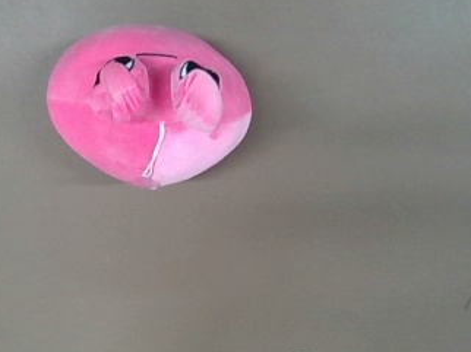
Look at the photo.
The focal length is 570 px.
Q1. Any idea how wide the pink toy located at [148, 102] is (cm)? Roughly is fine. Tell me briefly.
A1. roughly 17cm

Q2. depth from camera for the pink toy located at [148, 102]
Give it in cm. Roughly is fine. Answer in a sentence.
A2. It's 45cm away.

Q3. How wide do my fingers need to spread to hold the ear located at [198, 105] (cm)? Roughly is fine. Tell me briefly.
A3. Close to 4cm.

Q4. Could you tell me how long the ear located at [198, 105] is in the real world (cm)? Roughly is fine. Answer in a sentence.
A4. That's around 5cm.

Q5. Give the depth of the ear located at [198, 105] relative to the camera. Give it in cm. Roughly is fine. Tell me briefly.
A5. 43cm.

